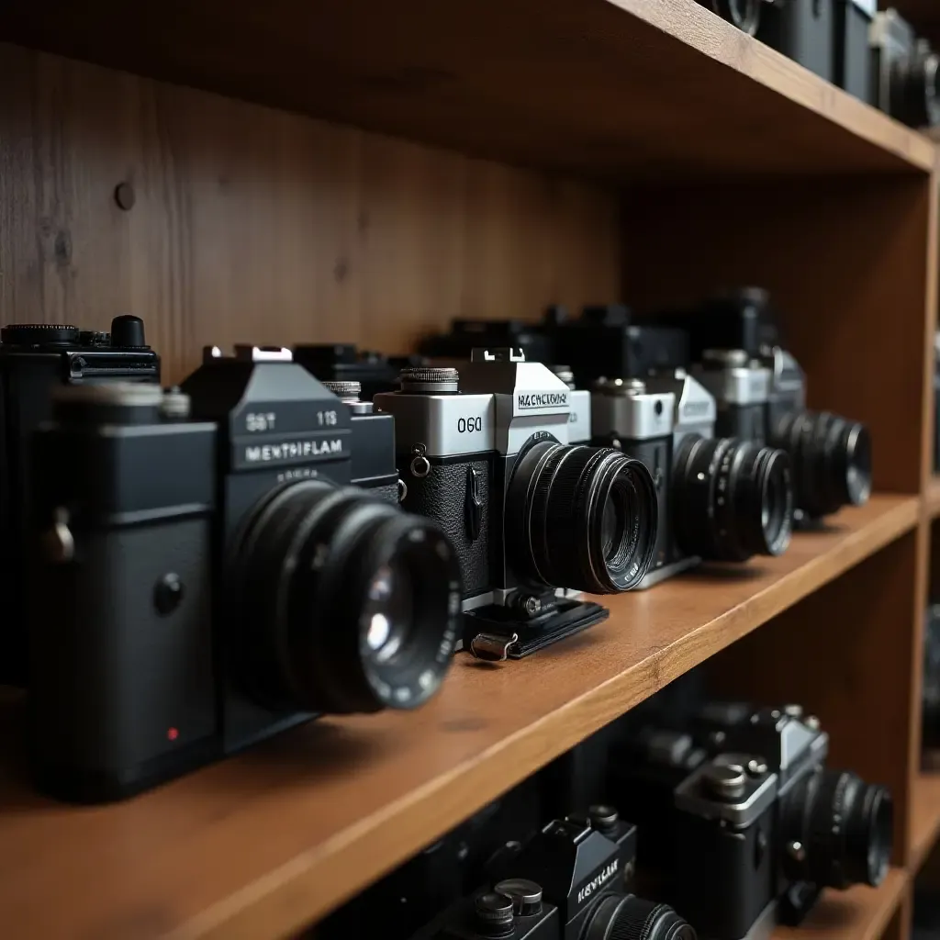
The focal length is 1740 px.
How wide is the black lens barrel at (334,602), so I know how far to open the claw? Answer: approx. 2.7 inches
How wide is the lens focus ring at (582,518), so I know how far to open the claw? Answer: approx. 2.3 inches
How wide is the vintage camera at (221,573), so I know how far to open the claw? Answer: approx. 4.9 inches
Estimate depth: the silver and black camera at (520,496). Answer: approx. 23.8 inches
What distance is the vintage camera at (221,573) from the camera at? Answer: approx. 19.4 inches
